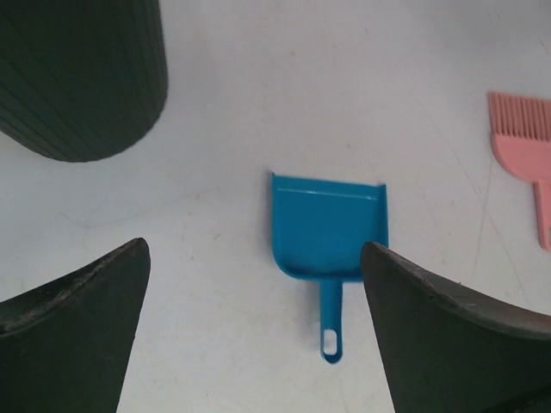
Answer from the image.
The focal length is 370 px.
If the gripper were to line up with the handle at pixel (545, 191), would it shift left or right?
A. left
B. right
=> B
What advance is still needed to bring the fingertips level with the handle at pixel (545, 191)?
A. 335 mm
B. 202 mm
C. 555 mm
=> B
